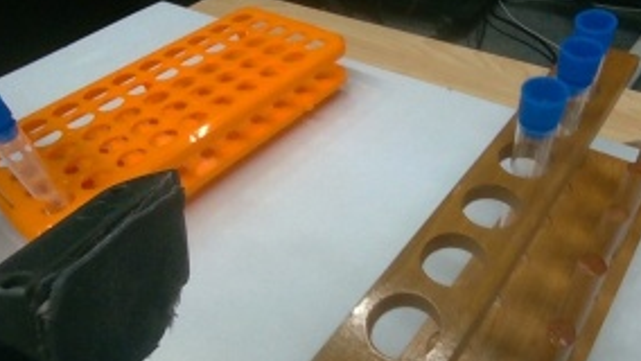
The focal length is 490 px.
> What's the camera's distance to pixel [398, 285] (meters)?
0.162m
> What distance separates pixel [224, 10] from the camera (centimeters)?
61.2cm
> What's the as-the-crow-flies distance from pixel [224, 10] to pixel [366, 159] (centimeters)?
36.7cm
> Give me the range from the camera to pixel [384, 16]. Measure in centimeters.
167.2cm
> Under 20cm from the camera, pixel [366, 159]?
no
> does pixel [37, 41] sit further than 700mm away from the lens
yes
